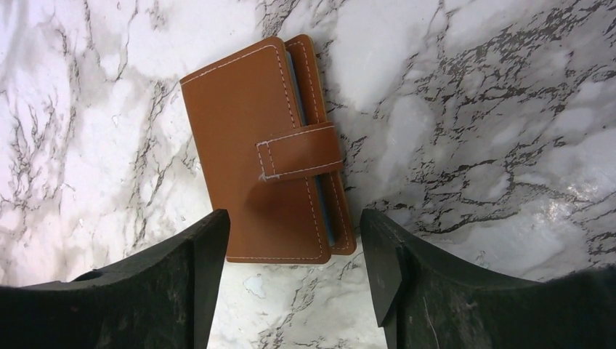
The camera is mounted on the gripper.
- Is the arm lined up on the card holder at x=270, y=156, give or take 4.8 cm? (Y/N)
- Y
